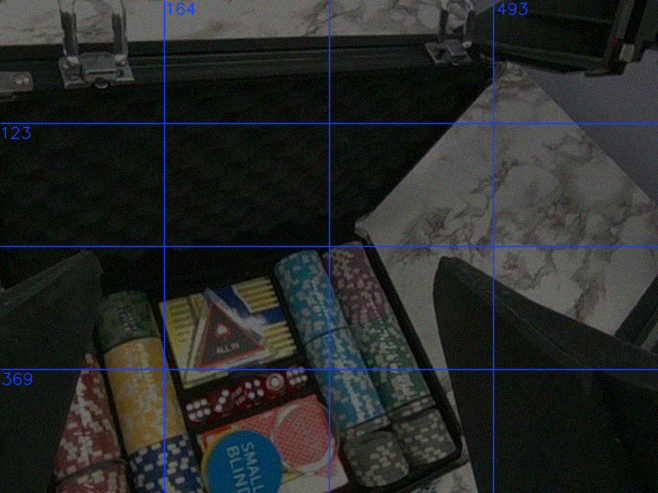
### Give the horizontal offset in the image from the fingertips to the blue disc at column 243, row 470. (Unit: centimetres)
Left 2.4 cm

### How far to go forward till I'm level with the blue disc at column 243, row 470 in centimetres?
2.2 cm

